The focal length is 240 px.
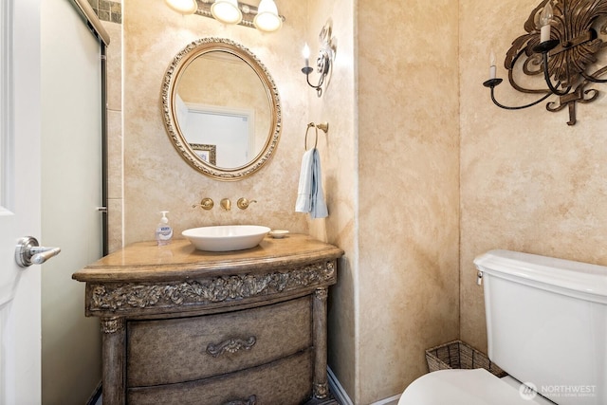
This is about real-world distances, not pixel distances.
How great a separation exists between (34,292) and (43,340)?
540 millimetres

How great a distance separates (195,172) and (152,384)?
105 centimetres

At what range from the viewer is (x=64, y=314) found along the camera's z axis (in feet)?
3.43

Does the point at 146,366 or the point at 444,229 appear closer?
the point at 146,366

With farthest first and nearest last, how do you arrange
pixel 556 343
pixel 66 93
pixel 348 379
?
pixel 348 379, pixel 66 93, pixel 556 343

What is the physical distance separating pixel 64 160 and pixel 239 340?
1065 mm

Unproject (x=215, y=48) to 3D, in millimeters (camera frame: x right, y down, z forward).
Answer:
(-548, -959, 1493)

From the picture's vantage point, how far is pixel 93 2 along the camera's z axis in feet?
4.23

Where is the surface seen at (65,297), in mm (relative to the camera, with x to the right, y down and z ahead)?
(-1057, 422, 1064)

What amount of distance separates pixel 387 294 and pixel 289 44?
1.72 m

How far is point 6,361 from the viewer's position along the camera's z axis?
0.51 metres

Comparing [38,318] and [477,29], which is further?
[477,29]

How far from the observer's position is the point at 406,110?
125 centimetres

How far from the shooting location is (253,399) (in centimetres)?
104

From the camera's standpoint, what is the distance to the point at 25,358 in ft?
1.82

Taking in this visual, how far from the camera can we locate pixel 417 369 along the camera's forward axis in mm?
1302

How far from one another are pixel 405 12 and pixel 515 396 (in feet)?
5.62

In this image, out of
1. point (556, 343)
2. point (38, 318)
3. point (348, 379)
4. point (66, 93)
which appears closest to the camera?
point (38, 318)

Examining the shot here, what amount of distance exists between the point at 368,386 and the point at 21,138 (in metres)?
1.57

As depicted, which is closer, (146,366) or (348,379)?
(146,366)

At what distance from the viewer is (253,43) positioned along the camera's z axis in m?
1.58

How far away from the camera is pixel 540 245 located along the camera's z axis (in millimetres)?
1061

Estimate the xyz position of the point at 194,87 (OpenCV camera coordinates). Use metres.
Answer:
(-0.66, -0.70, 1.46)
